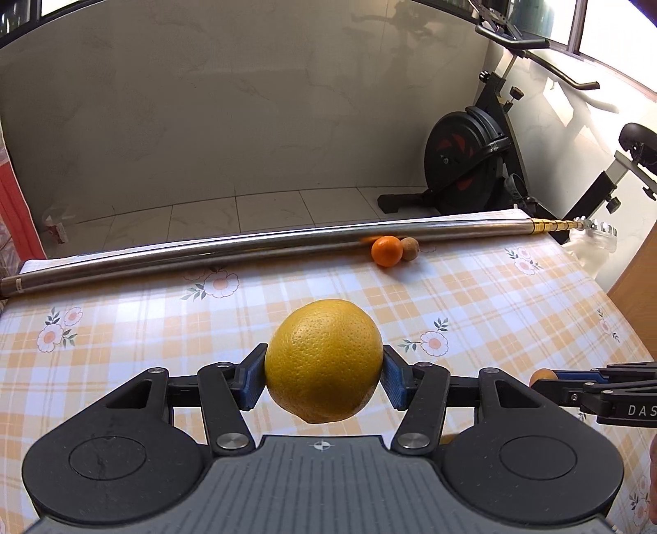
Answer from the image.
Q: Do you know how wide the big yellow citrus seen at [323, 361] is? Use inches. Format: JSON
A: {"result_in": 1.8}
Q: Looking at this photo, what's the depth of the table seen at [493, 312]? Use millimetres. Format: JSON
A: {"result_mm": 326}
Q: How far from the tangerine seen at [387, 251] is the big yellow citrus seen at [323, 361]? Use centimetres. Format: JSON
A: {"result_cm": 25.9}
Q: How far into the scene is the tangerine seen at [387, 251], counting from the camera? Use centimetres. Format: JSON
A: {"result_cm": 34.8}
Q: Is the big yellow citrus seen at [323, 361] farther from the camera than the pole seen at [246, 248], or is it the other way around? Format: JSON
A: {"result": "pole"}
